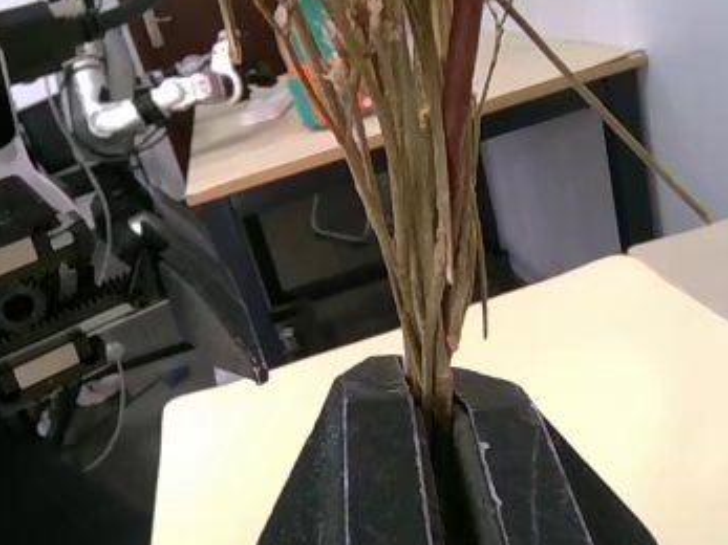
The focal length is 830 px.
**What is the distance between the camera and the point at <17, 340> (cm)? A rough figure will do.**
24cm.

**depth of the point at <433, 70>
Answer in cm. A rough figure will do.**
8cm.

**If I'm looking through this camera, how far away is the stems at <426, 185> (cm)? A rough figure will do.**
8cm.

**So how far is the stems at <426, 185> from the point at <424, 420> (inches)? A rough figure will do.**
1in.

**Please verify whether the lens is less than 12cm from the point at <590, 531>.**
Yes.

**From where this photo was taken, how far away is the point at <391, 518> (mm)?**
65mm.

